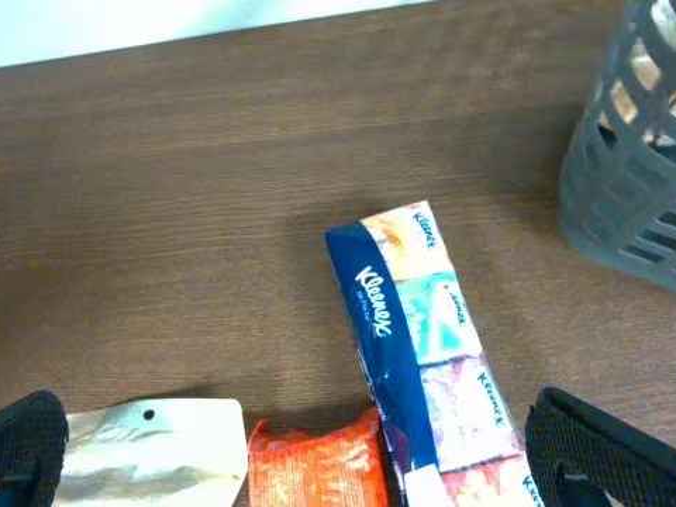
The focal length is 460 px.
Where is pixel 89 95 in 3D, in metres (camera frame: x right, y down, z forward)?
(-0.257, -0.164, 0.455)

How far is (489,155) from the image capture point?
38.6 cm

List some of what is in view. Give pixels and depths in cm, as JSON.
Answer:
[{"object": "tissue pack", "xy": [421, 338], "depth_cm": 26.4}]

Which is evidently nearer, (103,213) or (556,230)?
(556,230)

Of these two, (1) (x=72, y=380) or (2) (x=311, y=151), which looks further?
(2) (x=311, y=151)

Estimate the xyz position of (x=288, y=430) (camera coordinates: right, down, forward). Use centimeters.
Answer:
(-3.3, 11.7, 30.1)

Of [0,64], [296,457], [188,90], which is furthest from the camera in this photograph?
[0,64]

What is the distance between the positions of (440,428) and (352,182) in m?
0.211

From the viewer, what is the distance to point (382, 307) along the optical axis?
275 mm

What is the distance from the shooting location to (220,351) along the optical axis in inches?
13.16

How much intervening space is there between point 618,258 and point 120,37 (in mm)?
504

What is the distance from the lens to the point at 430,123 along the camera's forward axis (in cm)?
40.4

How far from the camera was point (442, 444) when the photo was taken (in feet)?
0.803

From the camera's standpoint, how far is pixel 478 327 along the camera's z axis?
328 millimetres

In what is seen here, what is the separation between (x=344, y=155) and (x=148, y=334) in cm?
21.8

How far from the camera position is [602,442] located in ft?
0.260

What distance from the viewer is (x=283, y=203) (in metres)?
0.382

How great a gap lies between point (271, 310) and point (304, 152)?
145mm
